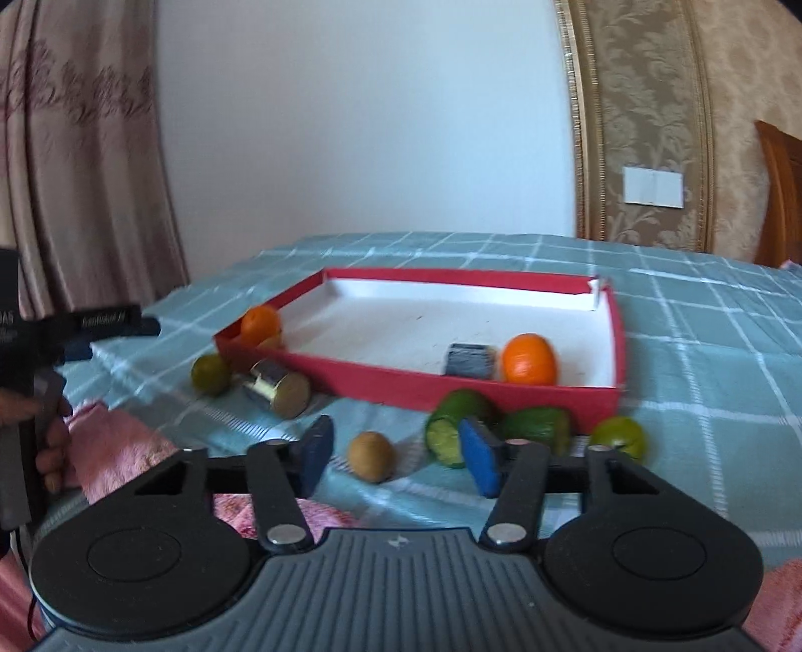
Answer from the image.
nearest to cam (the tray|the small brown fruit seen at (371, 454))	the small brown fruit
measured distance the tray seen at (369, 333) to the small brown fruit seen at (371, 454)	173 mm
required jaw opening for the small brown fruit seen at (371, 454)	25 mm
